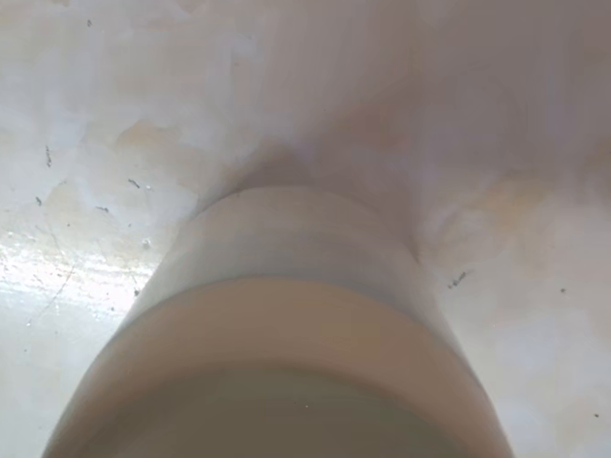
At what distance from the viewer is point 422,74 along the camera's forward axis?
189 mm

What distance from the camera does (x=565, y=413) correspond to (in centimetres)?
21.5

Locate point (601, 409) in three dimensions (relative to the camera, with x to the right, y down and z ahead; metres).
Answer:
(0.095, 0.054, 0.214)

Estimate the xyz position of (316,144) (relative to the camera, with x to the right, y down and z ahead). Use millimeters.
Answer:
(3, -26, 193)

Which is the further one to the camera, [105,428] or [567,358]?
[567,358]

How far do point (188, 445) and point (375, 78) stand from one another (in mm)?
131

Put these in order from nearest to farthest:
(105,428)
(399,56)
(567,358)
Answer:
1. (105,428)
2. (399,56)
3. (567,358)

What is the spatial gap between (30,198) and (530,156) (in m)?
0.161

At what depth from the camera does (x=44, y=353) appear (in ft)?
0.687

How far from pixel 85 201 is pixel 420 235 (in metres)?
0.110

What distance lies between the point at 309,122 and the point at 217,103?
0.097 feet

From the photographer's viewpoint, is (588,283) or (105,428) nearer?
(105,428)

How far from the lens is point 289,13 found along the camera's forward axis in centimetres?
18.4

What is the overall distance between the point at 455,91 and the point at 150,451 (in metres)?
0.142

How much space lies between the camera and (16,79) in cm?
18.7

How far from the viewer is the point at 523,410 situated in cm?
21.4

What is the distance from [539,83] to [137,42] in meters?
0.123

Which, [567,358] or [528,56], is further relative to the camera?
[567,358]

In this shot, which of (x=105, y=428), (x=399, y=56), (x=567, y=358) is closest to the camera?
(x=105, y=428)

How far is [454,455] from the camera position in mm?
86

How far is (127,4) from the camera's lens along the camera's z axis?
0.182m

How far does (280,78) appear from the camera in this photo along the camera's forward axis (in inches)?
7.42

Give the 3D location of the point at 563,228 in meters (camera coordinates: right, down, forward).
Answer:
(0.079, -0.001, 0.200)
